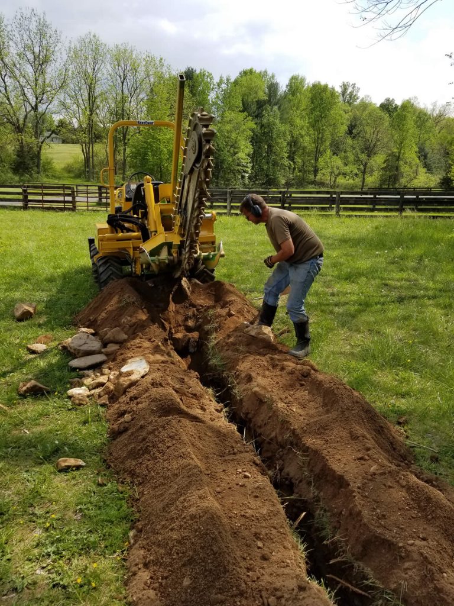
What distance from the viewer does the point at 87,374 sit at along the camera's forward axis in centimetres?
487

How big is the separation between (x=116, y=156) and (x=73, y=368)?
38.7 m

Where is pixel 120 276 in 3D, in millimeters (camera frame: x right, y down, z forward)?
(-1833, -462, 7293)

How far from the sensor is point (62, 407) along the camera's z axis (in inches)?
169

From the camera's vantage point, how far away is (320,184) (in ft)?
171

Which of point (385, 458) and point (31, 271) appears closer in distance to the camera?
point (385, 458)

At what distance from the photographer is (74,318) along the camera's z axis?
662 centimetres

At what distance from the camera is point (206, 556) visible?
2.43m

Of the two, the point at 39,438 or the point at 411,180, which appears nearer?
the point at 39,438

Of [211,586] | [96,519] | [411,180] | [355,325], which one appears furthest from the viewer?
[411,180]

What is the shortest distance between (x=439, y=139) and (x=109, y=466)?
51766 millimetres

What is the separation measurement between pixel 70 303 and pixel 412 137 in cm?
4728

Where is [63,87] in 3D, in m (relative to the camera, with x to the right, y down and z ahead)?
(-13.98, -18.44, 36.31)

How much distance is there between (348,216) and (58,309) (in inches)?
606

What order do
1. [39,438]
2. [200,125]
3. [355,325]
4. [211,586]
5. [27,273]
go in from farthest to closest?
[27,273] → [355,325] → [200,125] → [39,438] → [211,586]

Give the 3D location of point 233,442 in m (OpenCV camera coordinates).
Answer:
(0.06, 1.17, 3.56)

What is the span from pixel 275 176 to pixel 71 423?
152 feet

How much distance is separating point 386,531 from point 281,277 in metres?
3.48

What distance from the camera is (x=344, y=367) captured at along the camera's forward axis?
5.23 m

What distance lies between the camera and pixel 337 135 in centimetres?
5075

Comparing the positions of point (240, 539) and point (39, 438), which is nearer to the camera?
point (240, 539)

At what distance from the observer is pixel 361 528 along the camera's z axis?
2.77 metres

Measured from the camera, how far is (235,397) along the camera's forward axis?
14.8 feet
